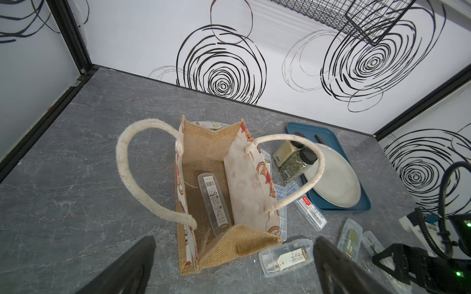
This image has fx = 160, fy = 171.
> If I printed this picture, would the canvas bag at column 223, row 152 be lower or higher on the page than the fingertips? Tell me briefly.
The canvas bag at column 223, row 152 is higher in the picture.
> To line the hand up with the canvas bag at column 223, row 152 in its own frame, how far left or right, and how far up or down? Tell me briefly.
The gripper should go 2.5 centimetres left and 9.3 centimetres down.
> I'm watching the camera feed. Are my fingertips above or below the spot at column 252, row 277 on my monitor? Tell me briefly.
The fingertips appear above the spot at column 252, row 277 in the image.
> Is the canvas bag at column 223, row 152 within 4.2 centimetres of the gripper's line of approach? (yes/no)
no
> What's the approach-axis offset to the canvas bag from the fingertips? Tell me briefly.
That'd be 27.7 centimetres.
